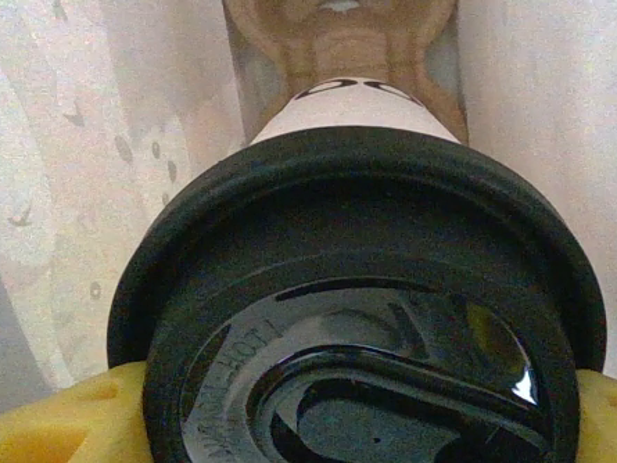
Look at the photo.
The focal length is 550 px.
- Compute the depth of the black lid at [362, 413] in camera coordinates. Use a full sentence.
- From the lens, the black lid at [362, 413] is about 3.3 inches away.
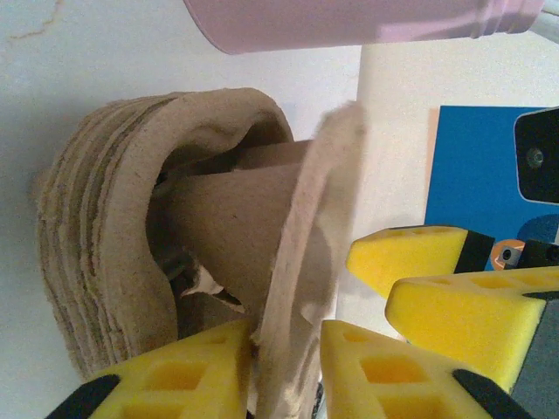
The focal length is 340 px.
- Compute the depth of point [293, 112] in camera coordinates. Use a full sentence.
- From the lens, point [293, 112] is about 12.5 inches away.
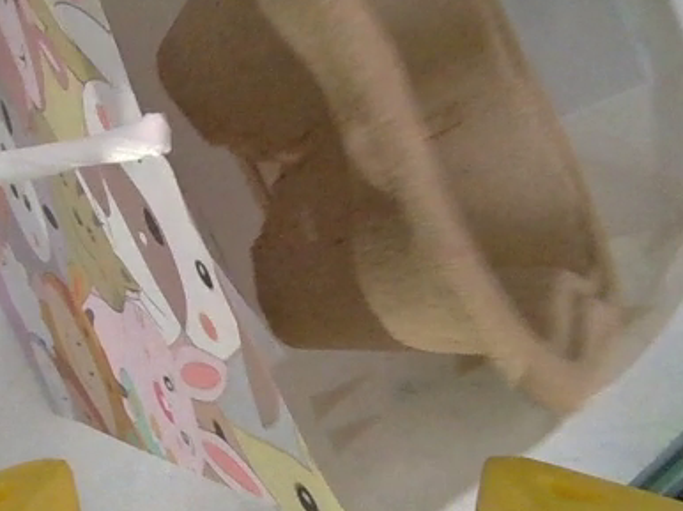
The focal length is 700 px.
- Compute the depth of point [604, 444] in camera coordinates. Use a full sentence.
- From the lens, point [604, 444] is about 19.1 inches away.
